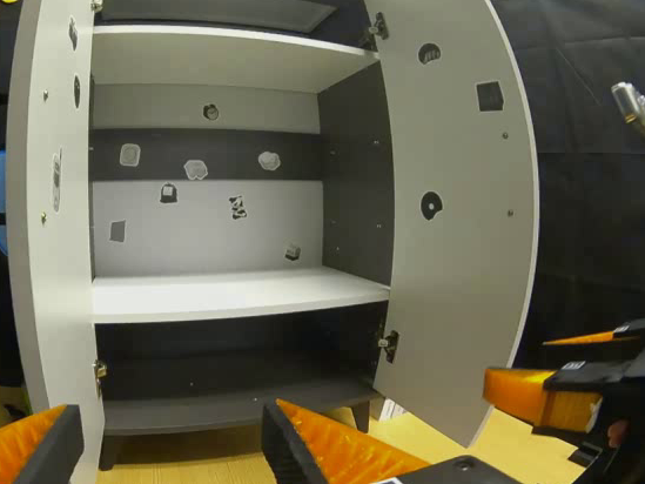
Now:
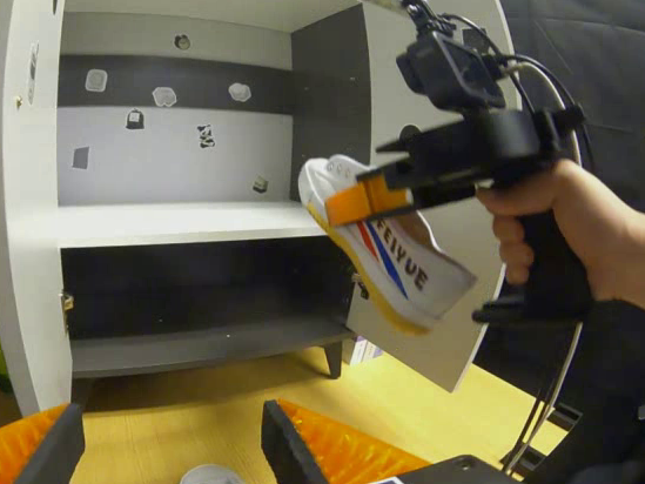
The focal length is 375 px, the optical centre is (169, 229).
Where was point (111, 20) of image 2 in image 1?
[139, 92]
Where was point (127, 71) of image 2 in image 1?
[159, 144]
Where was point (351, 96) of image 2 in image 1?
[377, 159]
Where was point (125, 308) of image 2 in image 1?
[157, 372]
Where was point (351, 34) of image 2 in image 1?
[372, 95]
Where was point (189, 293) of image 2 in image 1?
[222, 357]
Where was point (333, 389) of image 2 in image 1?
hidden
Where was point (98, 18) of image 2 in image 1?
[126, 90]
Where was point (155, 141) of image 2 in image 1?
[189, 214]
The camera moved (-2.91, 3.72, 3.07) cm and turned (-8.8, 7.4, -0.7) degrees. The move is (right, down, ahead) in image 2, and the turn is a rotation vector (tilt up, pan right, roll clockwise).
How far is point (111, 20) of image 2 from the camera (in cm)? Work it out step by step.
Same point in image 1: (139, 92)
Lens distortion: too large to triangulate
Depth by eye ~ 63.4 cm
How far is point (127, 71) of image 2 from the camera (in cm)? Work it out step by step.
Same point in image 1: (159, 144)
Lens distortion: too large to triangulate
Depth by eye ~ 66.8 cm
